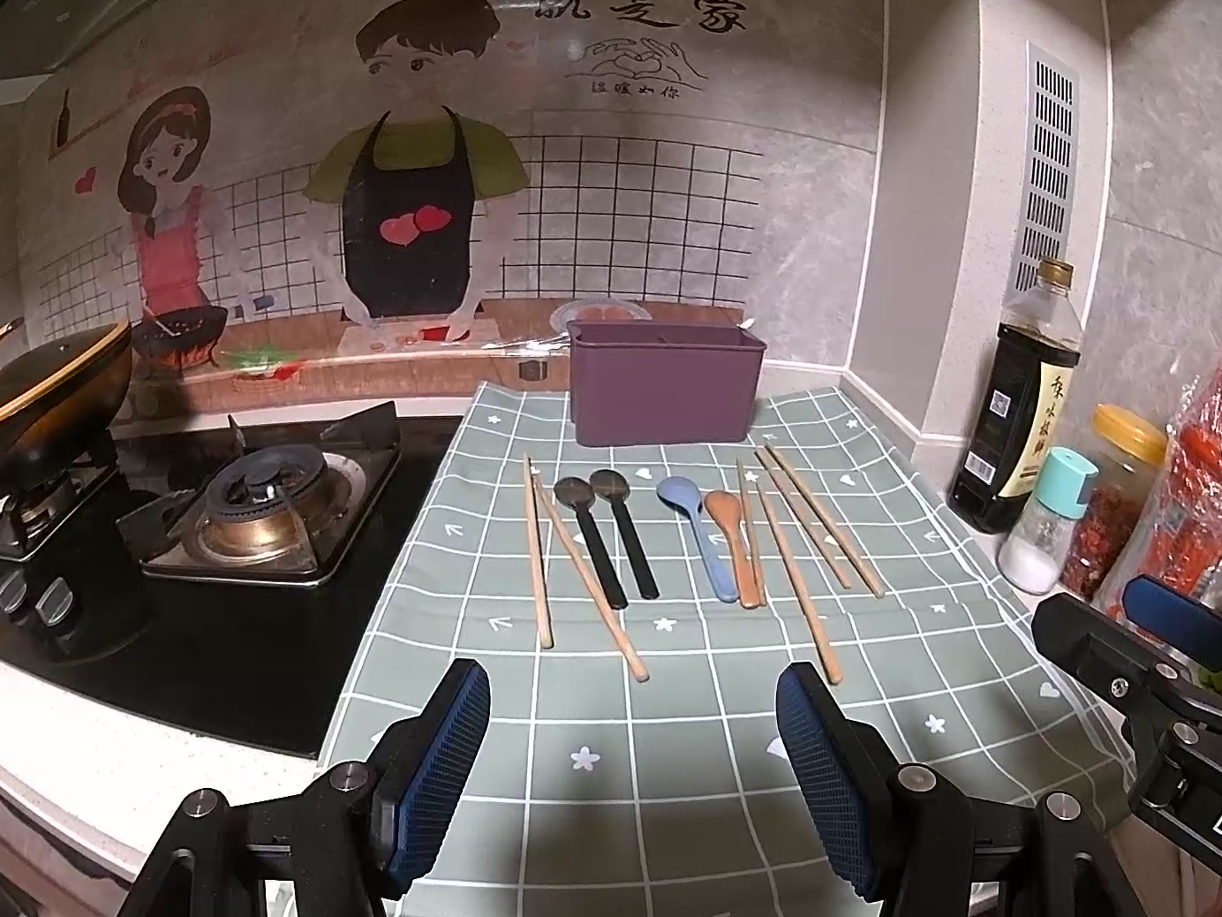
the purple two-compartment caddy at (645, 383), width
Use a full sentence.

Side to side, the width of the purple two-compartment caddy at (645, 383) is about 18.6 cm.

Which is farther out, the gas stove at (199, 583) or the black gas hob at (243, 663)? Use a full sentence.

Out of the gas stove at (199, 583) and the black gas hob at (243, 663), the one further from the camera is the gas stove.

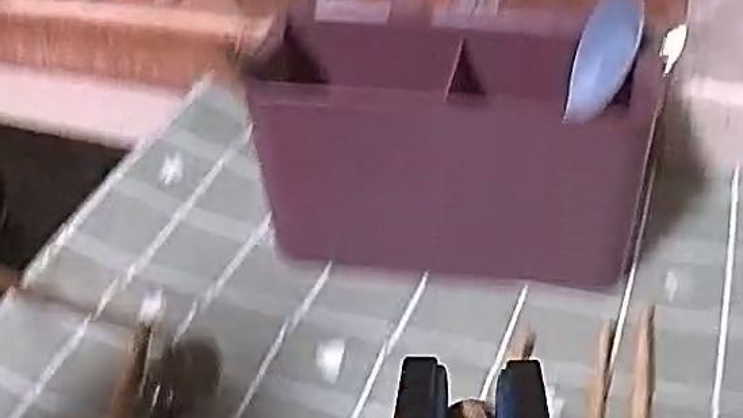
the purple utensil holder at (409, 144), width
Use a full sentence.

Side to side, the width of the purple utensil holder at (409, 144) is about 12.8 cm.

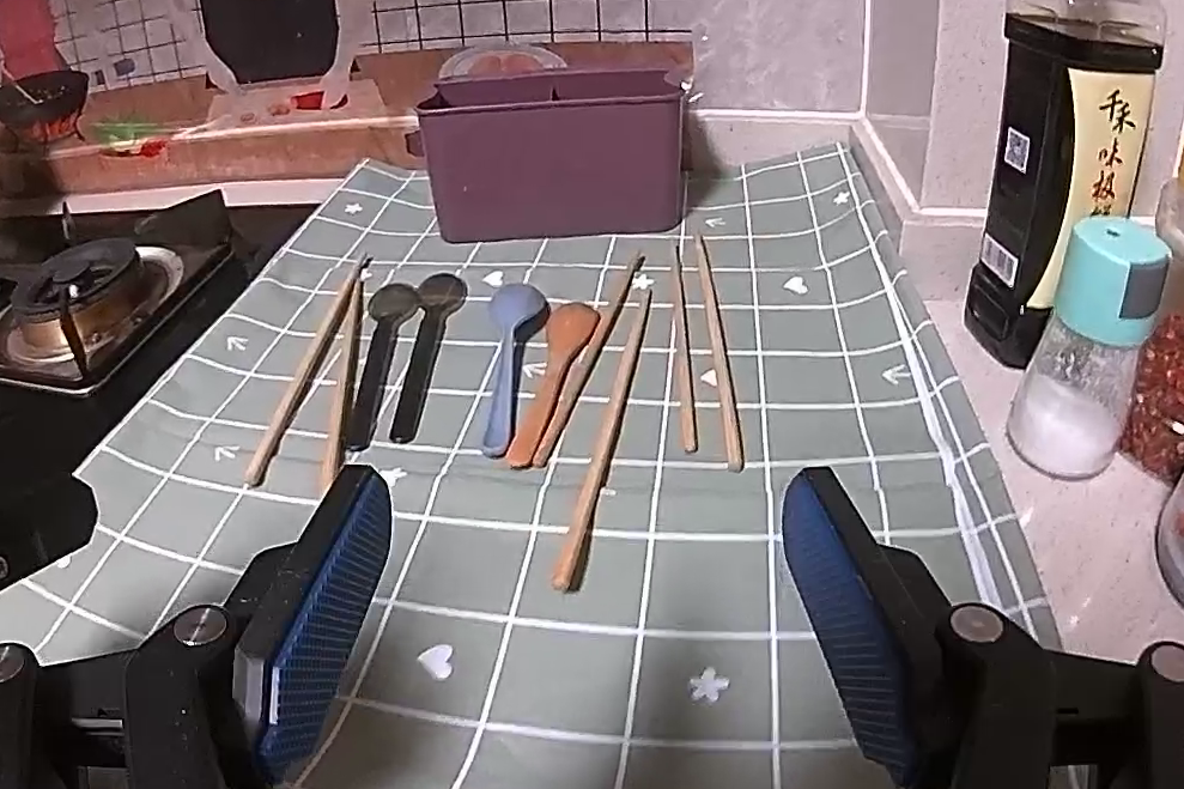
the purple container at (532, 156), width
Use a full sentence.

Side to side, the width of the purple container at (532, 156) is about 18.1 cm.

